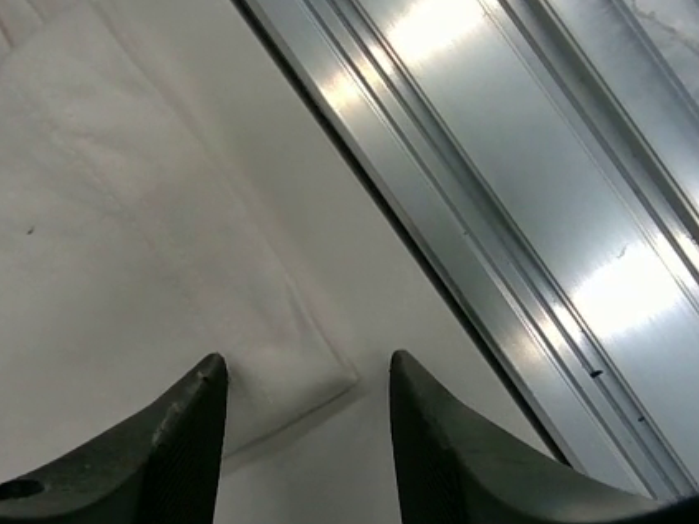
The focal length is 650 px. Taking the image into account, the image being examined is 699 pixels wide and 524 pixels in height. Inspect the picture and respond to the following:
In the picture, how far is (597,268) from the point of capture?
14.0cm

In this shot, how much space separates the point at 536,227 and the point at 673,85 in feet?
0.123

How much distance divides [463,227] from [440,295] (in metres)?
0.016

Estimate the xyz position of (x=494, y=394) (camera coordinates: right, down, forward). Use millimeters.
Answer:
(33, 30, 149)

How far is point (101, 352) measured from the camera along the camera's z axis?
168 mm

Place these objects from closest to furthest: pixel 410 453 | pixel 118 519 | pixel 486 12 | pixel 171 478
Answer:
pixel 118 519
pixel 171 478
pixel 410 453
pixel 486 12

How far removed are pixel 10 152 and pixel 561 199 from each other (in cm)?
13.7

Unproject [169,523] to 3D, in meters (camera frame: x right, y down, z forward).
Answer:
(-0.024, 0.035, 0.084)

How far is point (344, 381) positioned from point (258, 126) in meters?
0.064

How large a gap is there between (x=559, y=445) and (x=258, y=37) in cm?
11.6

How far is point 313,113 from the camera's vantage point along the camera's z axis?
0.150 meters

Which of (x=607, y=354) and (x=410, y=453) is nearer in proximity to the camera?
(x=410, y=453)

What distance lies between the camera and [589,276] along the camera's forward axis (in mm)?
140

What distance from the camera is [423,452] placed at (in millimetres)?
96

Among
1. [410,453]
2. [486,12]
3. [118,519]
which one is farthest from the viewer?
[486,12]

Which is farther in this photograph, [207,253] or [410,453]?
[207,253]

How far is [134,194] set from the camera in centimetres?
16.1

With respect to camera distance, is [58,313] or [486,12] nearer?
[486,12]

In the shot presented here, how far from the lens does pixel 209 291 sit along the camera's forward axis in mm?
160

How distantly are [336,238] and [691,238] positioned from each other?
0.074 meters

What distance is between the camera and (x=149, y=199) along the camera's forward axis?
0.524 ft

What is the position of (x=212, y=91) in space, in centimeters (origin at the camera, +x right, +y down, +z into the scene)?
(-3.3, -4.0, 15.3)

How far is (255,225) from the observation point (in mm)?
155
